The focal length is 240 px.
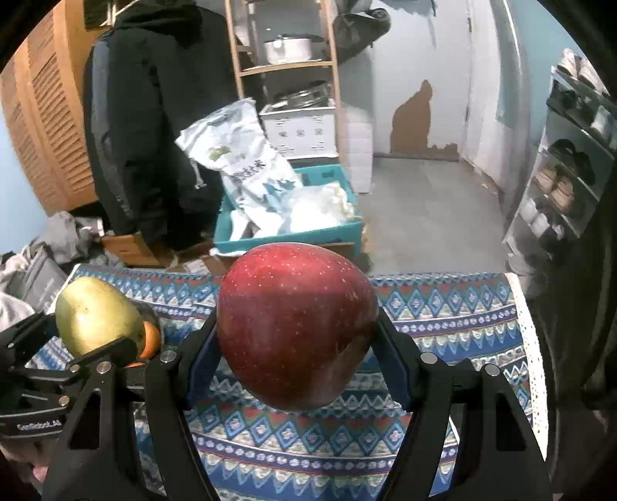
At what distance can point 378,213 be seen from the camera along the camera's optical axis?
107.9 cm

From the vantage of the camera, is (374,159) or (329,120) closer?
(329,120)

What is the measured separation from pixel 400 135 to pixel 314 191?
4.040ft

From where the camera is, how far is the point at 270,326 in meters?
0.069

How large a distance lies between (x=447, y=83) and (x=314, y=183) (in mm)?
1286

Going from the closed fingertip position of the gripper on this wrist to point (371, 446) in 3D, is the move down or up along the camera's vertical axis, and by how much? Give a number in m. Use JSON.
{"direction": "down", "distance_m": 0.219}

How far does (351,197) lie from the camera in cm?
57.3

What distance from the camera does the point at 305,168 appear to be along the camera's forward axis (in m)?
0.687

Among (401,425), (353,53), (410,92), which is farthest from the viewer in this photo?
(410,92)

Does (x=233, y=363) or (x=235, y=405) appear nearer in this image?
(x=233, y=363)

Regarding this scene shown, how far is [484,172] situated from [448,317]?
1.496 m

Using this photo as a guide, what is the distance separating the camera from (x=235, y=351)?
2.95 inches

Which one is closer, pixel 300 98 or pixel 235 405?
pixel 235 405

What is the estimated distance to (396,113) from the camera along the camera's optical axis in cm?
125.1

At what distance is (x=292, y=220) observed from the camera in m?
0.561

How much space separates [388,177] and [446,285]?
111.6cm

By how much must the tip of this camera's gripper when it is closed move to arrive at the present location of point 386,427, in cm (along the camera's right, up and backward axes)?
(11.6, -20.0, -10.6)

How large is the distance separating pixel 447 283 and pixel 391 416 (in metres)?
0.232

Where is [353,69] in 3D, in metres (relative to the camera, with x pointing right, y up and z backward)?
(0.224, 0.727, -0.744)

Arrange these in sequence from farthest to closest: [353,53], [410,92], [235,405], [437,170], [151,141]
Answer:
[437,170]
[410,92]
[353,53]
[151,141]
[235,405]

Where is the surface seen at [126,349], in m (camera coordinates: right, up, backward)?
(-0.108, -0.063, -0.111)

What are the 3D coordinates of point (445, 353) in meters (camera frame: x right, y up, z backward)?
(0.225, -0.159, -0.286)

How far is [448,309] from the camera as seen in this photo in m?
0.323

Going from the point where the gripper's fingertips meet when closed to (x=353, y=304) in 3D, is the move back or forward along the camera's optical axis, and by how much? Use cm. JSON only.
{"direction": "back", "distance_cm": 5.4}

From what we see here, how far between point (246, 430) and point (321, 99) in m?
0.866

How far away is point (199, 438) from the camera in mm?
227

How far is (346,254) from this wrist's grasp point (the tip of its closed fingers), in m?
0.462
